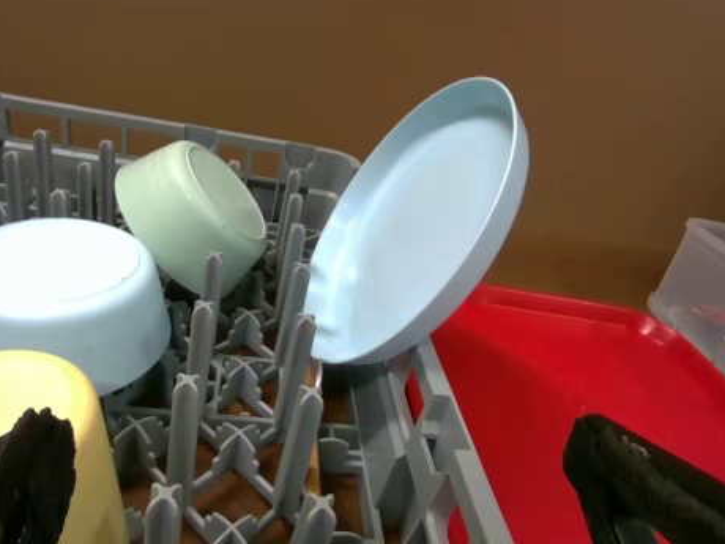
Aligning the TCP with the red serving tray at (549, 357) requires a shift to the right.
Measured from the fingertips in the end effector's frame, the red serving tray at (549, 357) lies 194 millimeters right, 194 millimeters down and 287 millimeters forward.
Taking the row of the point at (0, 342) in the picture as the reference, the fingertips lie below it.
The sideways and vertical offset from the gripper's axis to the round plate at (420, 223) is 62 millimeters right and 50 millimeters down.
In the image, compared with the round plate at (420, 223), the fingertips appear lower.
